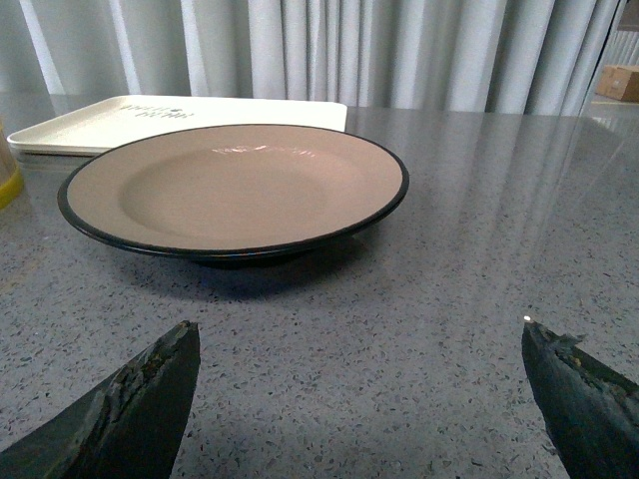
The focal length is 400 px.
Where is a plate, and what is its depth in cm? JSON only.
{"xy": [236, 192], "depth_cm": 30.7}
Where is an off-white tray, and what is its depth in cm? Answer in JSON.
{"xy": [110, 124], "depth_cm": 56.0}
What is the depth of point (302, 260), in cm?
26.0
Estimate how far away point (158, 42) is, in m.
0.68
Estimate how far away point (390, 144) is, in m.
0.50
